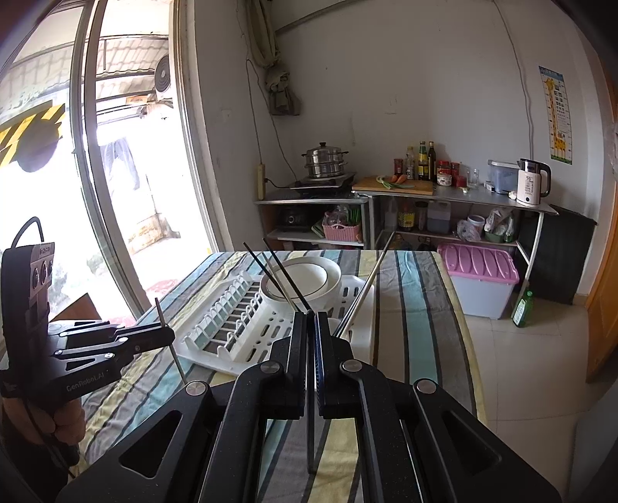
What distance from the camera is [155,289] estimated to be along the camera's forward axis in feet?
6.772

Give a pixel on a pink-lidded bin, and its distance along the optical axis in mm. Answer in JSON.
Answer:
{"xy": [479, 279], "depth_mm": 1033}

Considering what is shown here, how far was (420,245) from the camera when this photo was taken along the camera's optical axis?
1543 mm

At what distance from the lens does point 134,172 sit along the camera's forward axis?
2.045 meters

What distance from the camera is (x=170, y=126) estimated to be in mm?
2166

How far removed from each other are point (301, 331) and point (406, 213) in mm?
1521

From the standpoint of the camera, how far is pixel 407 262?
1.879ft

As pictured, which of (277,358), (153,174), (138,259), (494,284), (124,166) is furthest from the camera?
(138,259)

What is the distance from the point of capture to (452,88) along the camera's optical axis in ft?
3.284

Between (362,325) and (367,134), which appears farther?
(367,134)

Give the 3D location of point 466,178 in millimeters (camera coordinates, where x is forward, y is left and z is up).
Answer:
(1177, -994, 504)

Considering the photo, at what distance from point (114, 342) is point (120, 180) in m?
2.798

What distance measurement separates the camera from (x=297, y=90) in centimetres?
145.4

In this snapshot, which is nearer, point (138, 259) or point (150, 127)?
point (150, 127)

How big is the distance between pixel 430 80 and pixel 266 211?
1.461m

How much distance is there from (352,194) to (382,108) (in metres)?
0.686

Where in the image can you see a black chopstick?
(310, 433)

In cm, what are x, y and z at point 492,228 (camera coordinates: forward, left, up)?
(115.2, -116.6, 19.8)

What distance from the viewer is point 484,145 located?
3.520ft
